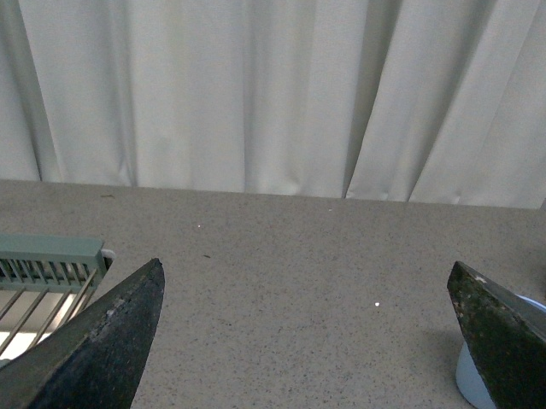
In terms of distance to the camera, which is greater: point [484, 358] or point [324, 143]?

point [324, 143]

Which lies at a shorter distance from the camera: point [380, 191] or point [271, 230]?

point [271, 230]

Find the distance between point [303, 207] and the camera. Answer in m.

~0.639 m

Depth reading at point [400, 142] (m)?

~0.610 m

